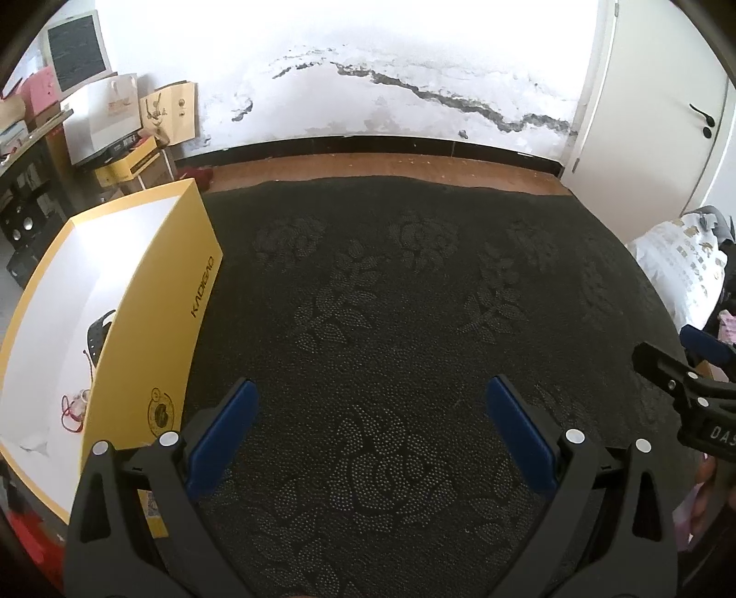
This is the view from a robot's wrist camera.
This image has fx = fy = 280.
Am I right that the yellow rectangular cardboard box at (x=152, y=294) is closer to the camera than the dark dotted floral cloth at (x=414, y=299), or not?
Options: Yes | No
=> Yes
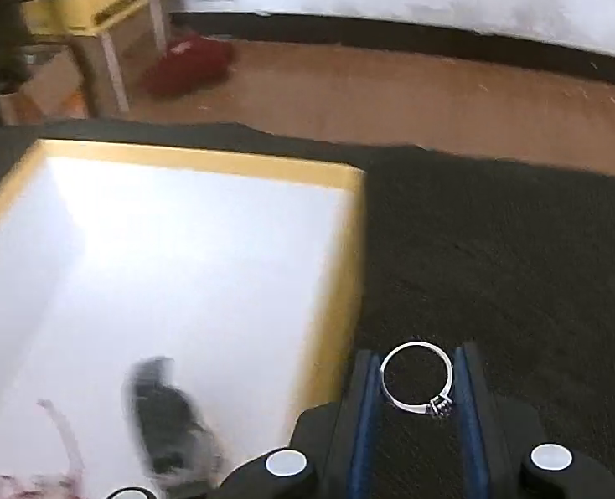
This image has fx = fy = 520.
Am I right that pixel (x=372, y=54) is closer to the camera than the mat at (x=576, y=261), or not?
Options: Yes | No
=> No
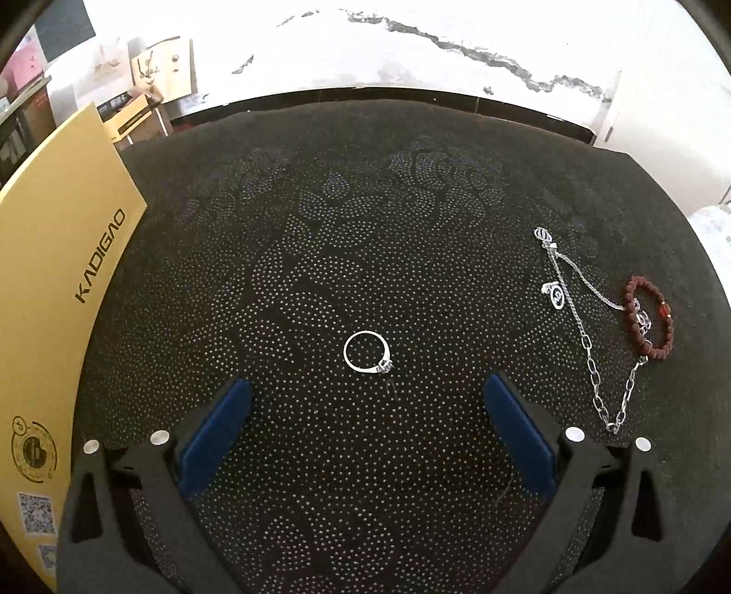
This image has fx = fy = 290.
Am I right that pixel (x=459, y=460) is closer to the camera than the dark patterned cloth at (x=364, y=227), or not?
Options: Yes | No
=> Yes
